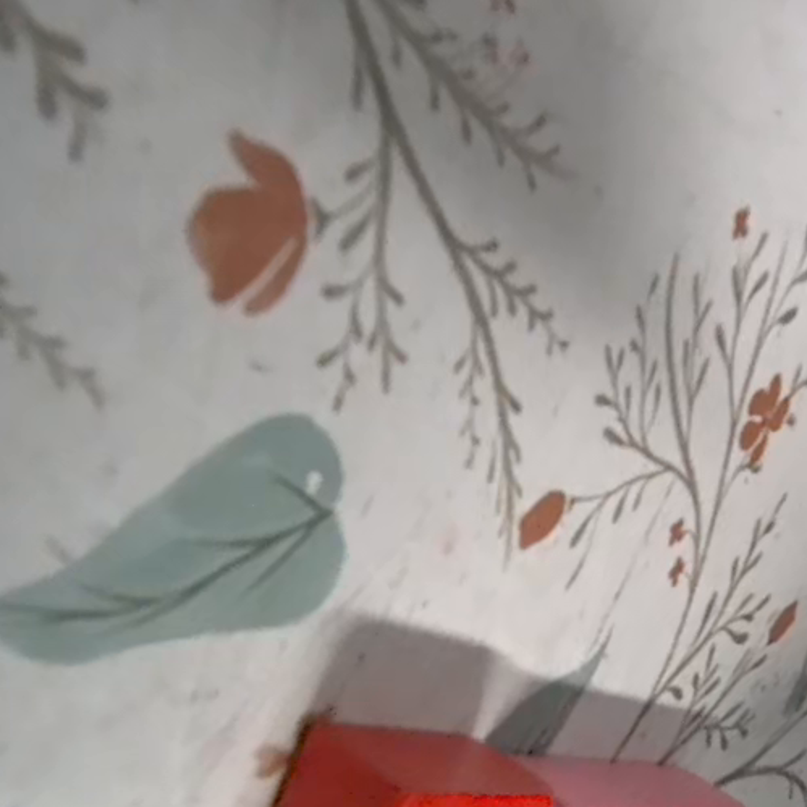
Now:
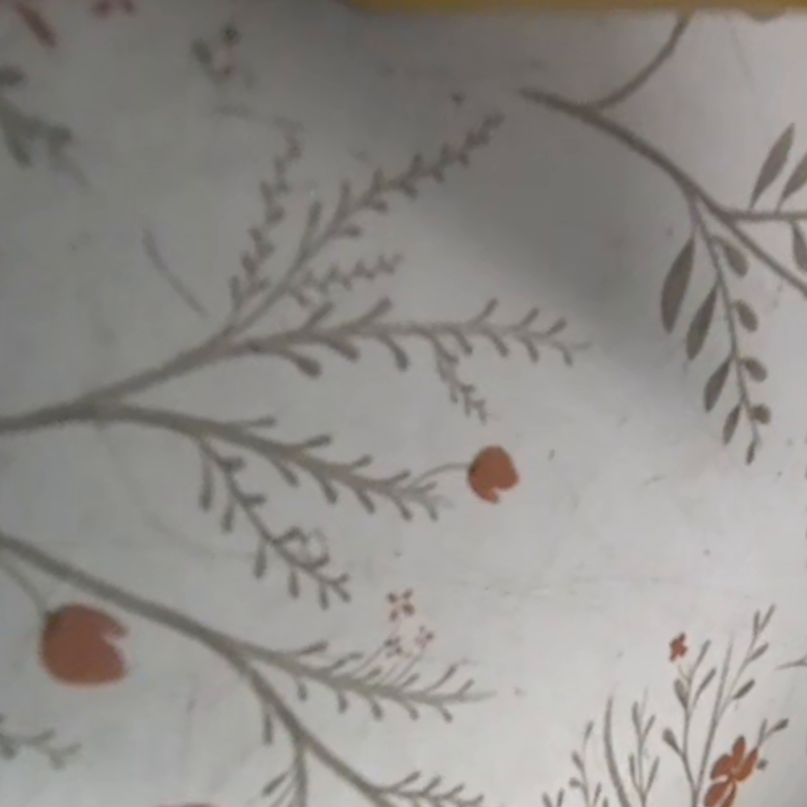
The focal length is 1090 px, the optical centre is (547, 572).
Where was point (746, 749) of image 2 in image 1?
[780, 393]
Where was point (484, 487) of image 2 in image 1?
out of view
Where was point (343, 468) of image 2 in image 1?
out of view
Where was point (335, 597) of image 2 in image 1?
out of view
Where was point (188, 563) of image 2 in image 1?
out of view
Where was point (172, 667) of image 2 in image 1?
out of view
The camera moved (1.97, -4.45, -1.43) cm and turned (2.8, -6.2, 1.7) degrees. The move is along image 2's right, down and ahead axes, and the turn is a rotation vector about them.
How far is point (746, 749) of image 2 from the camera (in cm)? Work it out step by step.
Match in image 1: (780, 393)
Lens distortion: small, but non-square pixels can throw off triangulation
Estimated depth ≈ 17.1 cm
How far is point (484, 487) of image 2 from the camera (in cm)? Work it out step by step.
Match in image 1: out of view, so can't triangulate
Estimated depth ≈ 11.2 cm
